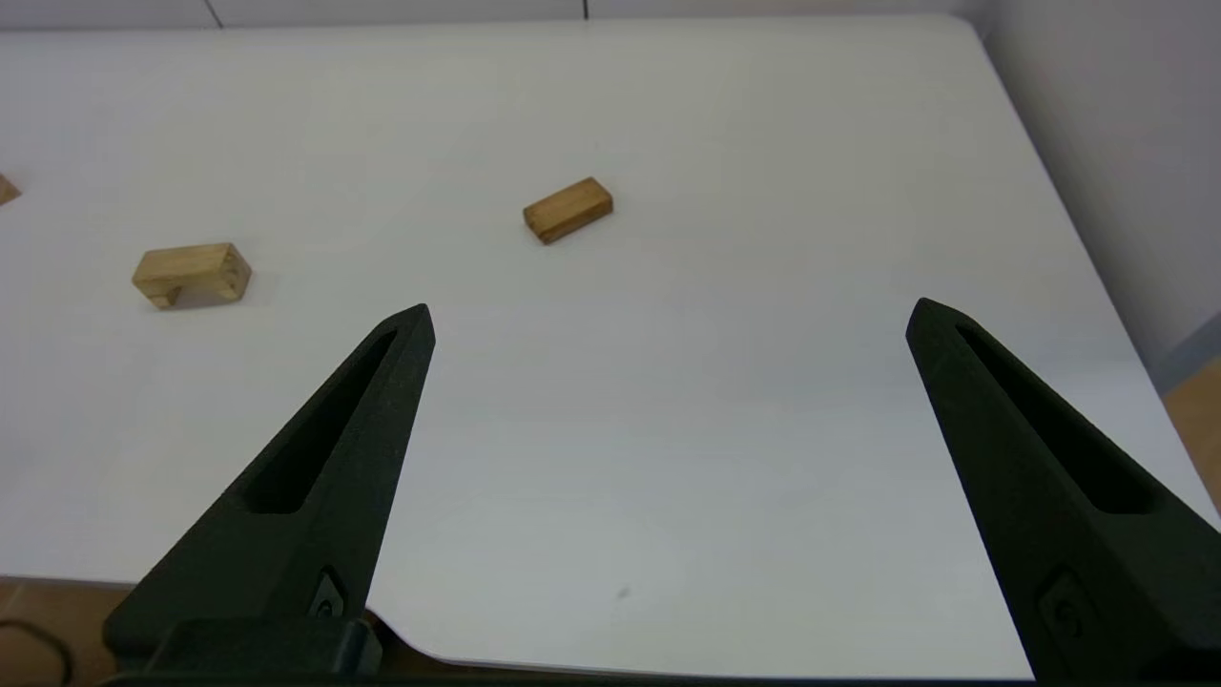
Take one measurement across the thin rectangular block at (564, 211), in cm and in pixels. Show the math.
Physical size ≈ 6.8 cm
Edges: (529, 229), (607, 190)
Size in pixels = √((607 − 529)² + (229 − 190)²) = 87 px
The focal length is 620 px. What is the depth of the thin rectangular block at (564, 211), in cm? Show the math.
Depth = focal length × physical size ÷ size in pixels = 620 × 6.8 ÷ 87 = 48.5 cm
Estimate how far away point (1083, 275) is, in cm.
43.6
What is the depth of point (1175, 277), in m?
0.390
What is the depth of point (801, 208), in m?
0.493
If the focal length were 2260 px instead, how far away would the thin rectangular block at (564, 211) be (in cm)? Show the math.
Depth = focal length × physical size ÷ size in pixels = 2260 × 6.8 ÷ 87 = 176.6 cm
